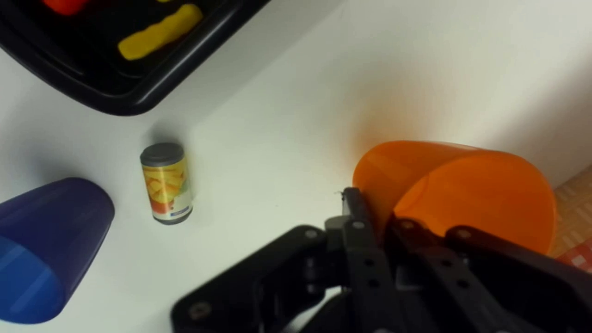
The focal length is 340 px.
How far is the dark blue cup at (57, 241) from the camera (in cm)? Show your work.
Actual span ≈ 8.8 cm
Opposite edges: (57, 181), (57, 315)
Span in the image = 315 - 181 = 134 px
Distance from the camera = focal length × actual span / span in the image = 340 × 8.8 / 134 = 22.3 cm
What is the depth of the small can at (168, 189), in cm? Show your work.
Actual span ≈ 5.6 cm
Opposite edges: (159, 143), (176, 223)
Span in the image = √((176 - 159)² + (223 - 143)²) = 82 px
Distance from the camera = focal length × actual span / span in the image = 340 × 5.6 / 82 = 23.2 cm
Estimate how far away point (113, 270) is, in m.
0.300
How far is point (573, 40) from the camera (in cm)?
18.8
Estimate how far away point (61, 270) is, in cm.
19.8
